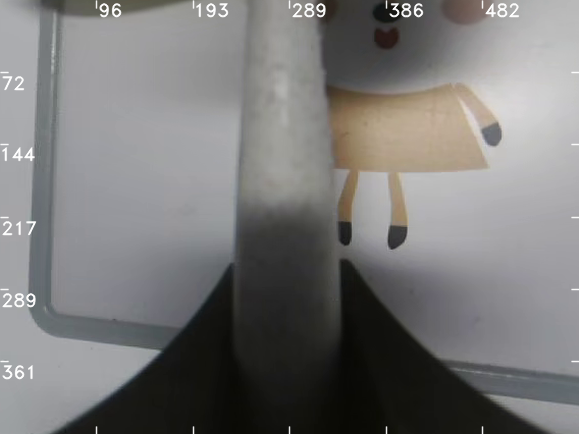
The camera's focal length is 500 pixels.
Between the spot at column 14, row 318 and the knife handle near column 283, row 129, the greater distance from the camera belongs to the spot at column 14, row 318.
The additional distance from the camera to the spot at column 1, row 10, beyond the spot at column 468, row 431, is 11.2 centimetres.
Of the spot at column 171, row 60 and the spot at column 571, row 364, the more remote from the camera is the spot at column 171, row 60.
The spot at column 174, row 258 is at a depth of 15.9 centimetres.
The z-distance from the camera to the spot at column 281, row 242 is 8.8 centimetres.
